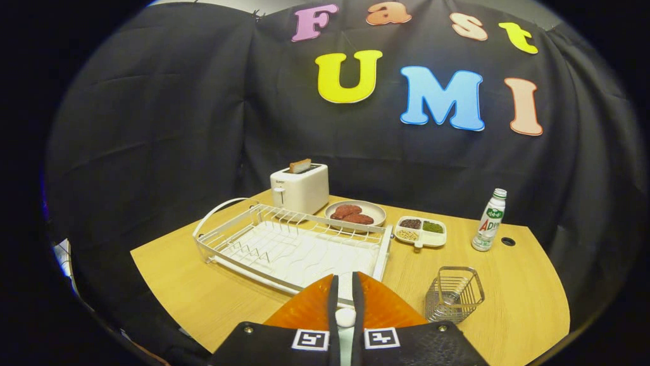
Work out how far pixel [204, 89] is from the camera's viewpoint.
about 771 millimetres

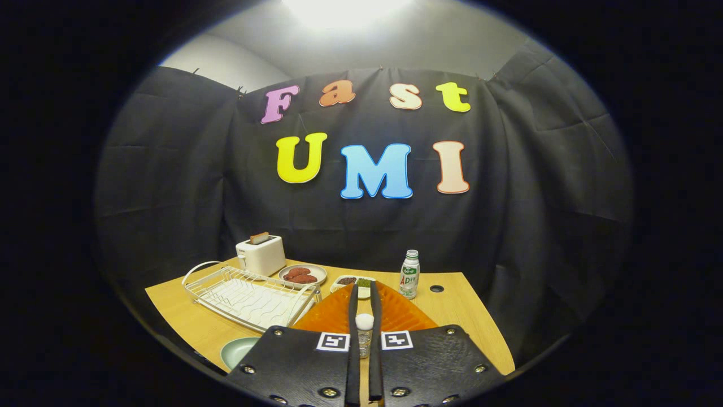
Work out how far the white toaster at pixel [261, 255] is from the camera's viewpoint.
about 618 millimetres

